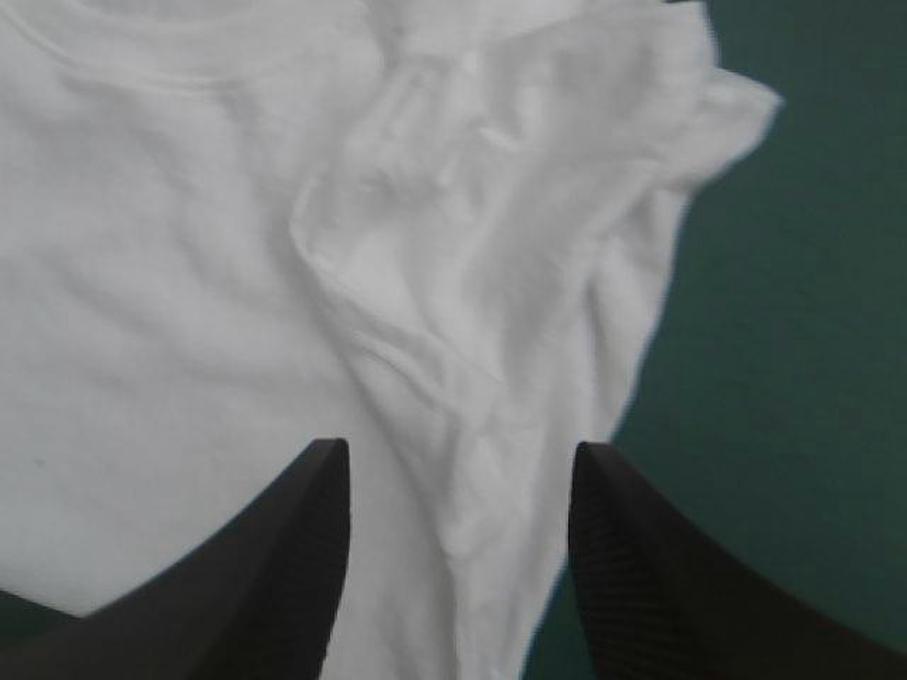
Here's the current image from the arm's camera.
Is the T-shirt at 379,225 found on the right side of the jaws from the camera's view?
no

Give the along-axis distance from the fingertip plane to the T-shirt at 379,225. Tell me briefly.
The along-axis distance from the fingertips to the T-shirt at 379,225 works out to 6 in.

